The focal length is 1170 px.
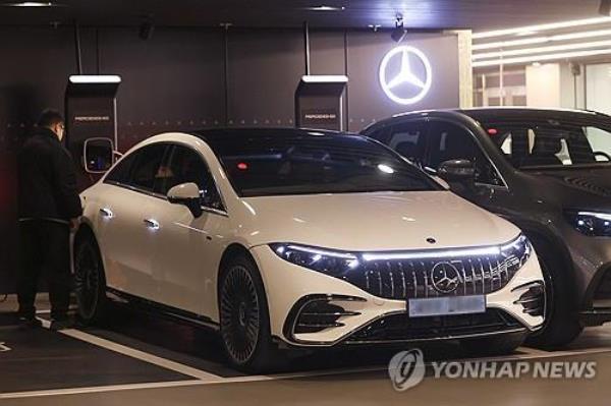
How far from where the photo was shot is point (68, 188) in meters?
9.58

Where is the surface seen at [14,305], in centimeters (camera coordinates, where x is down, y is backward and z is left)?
(104, -1178, 293)

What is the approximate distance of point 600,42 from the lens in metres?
19.4

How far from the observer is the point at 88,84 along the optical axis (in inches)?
494

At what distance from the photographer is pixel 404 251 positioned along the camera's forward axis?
712 centimetres

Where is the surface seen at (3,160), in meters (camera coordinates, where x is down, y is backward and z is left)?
(-0.46, -12.67, 3.27)

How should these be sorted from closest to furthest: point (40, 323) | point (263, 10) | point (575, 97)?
point (40, 323), point (263, 10), point (575, 97)

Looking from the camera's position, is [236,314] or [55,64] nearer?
[236,314]

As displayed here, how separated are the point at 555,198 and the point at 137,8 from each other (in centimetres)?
521

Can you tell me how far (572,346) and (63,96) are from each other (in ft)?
22.0

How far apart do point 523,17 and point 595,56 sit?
8654 mm

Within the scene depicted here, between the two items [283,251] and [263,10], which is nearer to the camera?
[283,251]

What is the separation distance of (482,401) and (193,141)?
10.2ft

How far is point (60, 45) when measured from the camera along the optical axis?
505 inches

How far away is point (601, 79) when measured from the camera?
2277 centimetres

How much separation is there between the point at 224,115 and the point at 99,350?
212 inches

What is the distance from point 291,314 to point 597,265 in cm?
232

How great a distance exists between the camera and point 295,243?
7.08 metres

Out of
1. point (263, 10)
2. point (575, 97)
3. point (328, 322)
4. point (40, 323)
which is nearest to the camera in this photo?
point (328, 322)

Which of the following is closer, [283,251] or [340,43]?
[283,251]

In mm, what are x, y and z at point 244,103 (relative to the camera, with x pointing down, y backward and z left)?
(-1169, -13703, 710)

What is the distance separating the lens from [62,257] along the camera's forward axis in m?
9.72

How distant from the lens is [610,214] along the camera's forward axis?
8.03 m
